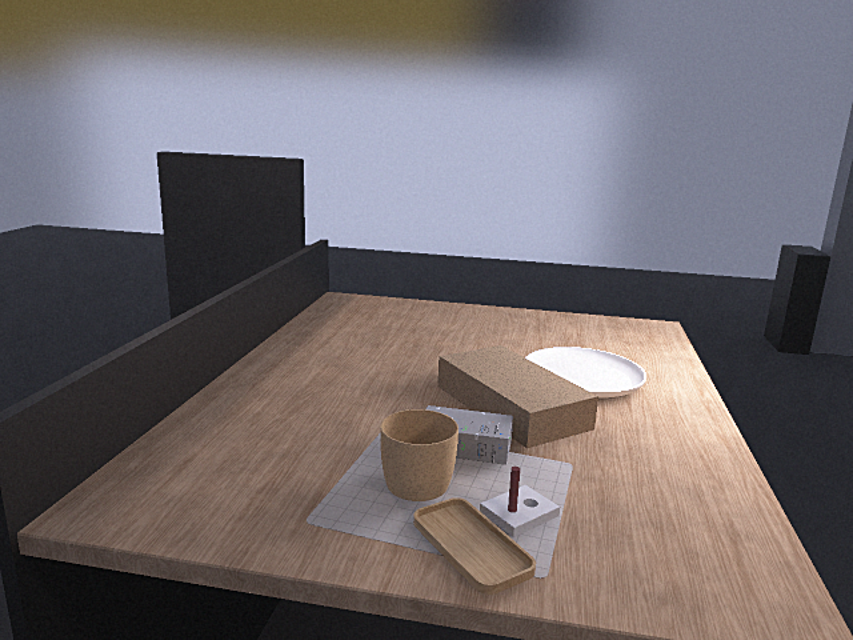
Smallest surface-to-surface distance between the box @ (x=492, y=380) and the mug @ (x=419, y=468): 0.117 meters
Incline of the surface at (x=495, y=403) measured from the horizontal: 90°
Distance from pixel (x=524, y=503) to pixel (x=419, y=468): 0.138 meters
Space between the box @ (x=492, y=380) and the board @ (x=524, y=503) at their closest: 0.122 meters
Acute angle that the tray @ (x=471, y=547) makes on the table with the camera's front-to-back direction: 32°
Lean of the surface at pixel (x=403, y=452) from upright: 1°
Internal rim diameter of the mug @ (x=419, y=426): 0.095 meters
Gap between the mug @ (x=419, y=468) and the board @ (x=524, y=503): 0.053 meters
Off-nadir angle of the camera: 72°
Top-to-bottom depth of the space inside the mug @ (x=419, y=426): 0.081 meters
